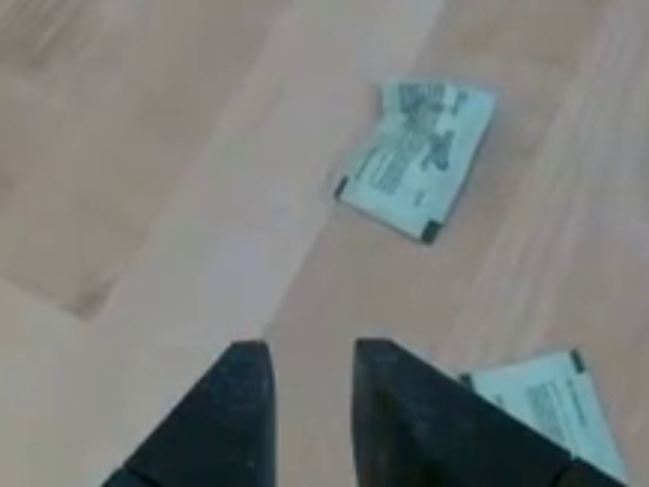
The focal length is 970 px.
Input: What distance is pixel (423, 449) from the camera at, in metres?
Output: 0.081 m
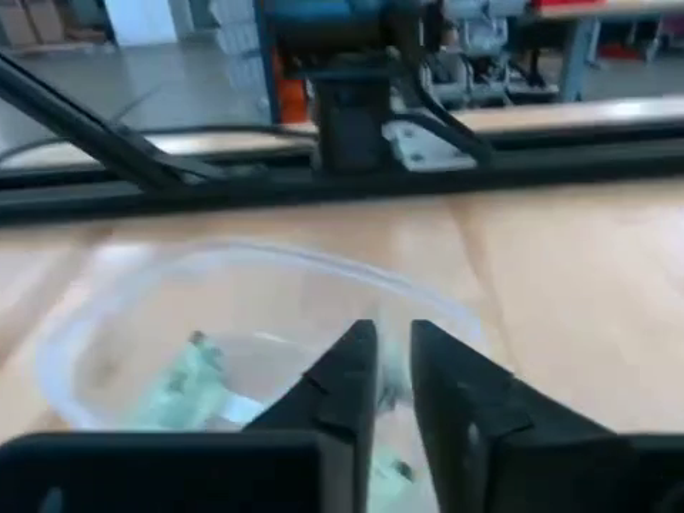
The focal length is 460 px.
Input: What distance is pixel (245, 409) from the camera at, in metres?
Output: 0.180 m
